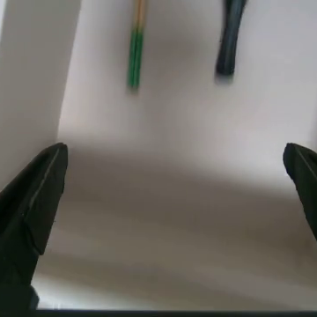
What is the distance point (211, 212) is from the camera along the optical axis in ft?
1.228

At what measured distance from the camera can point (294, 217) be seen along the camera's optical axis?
1.211ft

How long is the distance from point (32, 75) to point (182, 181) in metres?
0.212

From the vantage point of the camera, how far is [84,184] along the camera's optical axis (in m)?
0.378

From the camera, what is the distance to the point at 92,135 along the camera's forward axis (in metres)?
0.372

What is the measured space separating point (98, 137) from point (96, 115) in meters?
0.028

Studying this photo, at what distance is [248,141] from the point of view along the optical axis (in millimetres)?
365

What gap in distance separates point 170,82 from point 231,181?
5.86 inches

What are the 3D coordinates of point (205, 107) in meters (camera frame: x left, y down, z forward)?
(-0.060, -0.065, 0.365)

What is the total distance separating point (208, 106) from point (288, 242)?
206 mm

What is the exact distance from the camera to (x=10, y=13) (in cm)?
21.7

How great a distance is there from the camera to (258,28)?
34.9cm

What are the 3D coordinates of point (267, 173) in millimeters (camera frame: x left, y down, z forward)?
(-139, 20, 365)

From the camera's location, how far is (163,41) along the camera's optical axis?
0.356m
